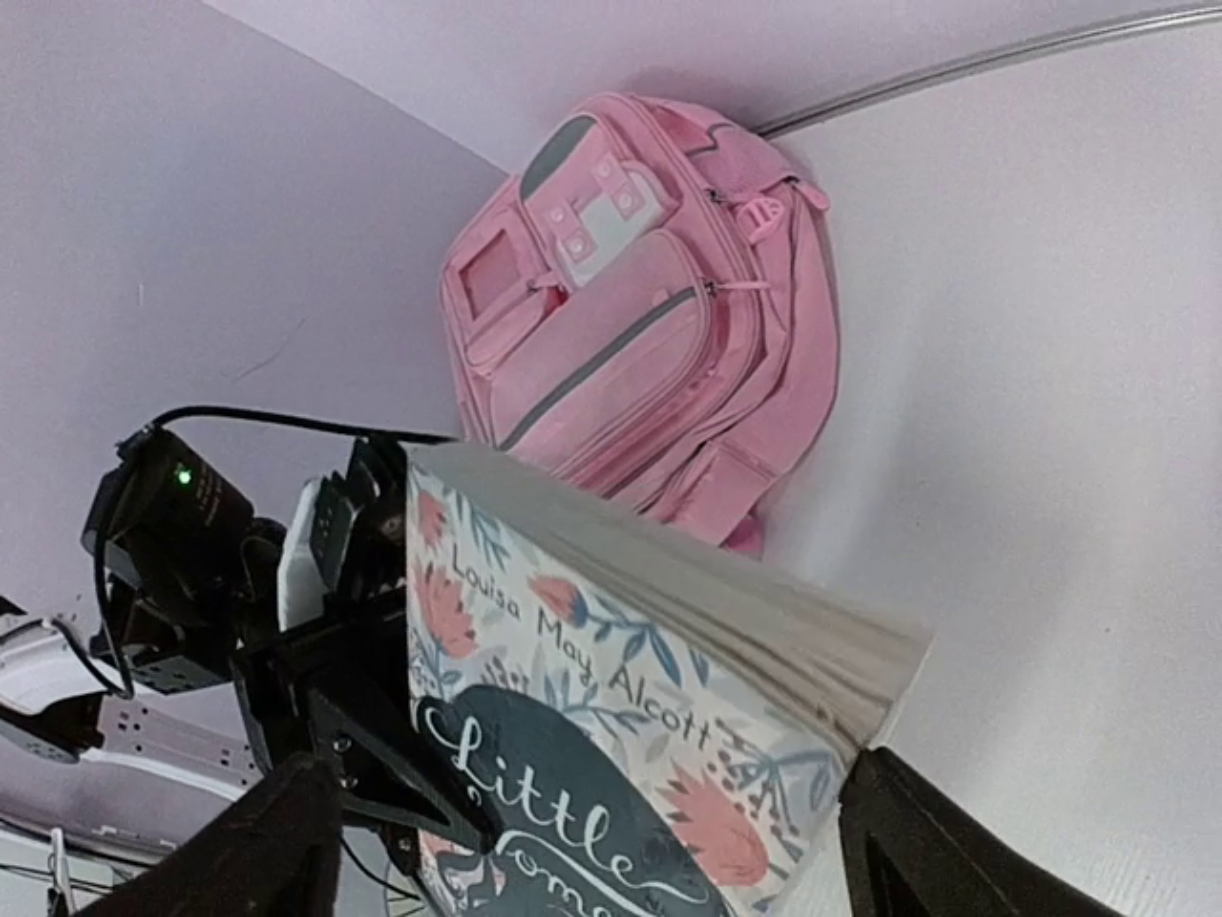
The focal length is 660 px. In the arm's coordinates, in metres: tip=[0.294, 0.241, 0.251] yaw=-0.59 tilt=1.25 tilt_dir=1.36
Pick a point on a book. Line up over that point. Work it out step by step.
Book: pixel (631, 726)
Spot straight below the gripper: (724, 796)
Gap right in the image ≈ -0.018 m
Gap up in the image ≈ 0.016 m
Image right, in the arm's axes = (cos(yaw), sin(yaw)) = (cos(-0.59), sin(-0.59)) = (0.831, -0.556)
Image up, in the arm's axes = (-sin(yaw), cos(yaw)) = (0.556, 0.831)
Move = gap right × image right + gap up × image up = -0.018 × (0.831, -0.556) + 0.016 × (0.556, 0.831) = (-0.006, 0.023) m
New position = tip + move = (0.294, 0.241) + (-0.006, 0.023) = (0.288, 0.264) m
Length of the move = √((-0.006)² + 0.023²) = 0.024 m
Lined up already (within 0.02 m)? 0.024 ≥ 0.02, so no
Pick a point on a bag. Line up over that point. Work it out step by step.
Bag: pixel (650, 325)
Spot straight below the gripper: (724, 796)
Gap right in the image ≈ -0.127 m
Gap up in the image ≈ 0.316 m
Image right, in the arm's axes = (cos(yaw), sin(yaw)) = (cos(-0.59), sin(-0.59)) = (0.831, -0.556)
Image up, in the arm's axes = (-sin(yaw), cos(yaw)) = (0.556, 0.831)
Move = gap right × image right + gap up × image up = -0.127 × (0.831, -0.556) + 0.316 × (0.556, 0.831) = (0.070, 0.333) m
New position = tip + move = (0.294, 0.241) + (0.070, 0.333) = (0.364, 0.574) m
Length of the move = √(0.070² + 0.333²) = 0.340 m
Lined up already (within 0.02 m)? 0.340 ≥ 0.02, so no
